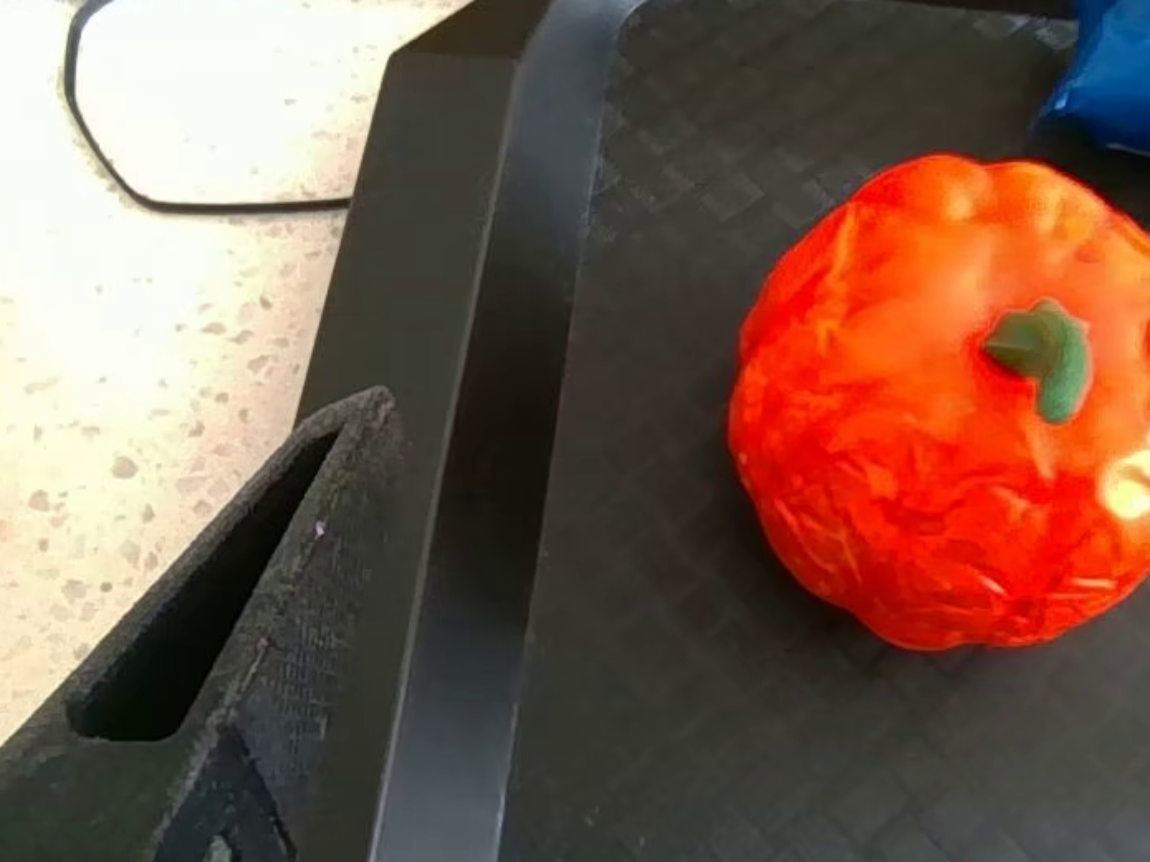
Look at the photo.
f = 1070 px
Question: Estimate the width of the orange-red pepper-like fruit at (x=977, y=344): is it above 6 centimetres? True or false?
Answer: True.

Question: Considering only horizontal position, should the black tray at (x=836, y=824) be moved right or left to be centred in the frame?
Answer: left

Question: In this wrist photo, which way must the orange-red pepper-like fruit at (x=977, y=344) be shifted sideways to sit at the horizontal centre?
Answer: left

Question: In the image, does the orange-red pepper-like fruit at (x=977, y=344) appear up or down from the black tray at (x=836, y=824)?
Answer: up

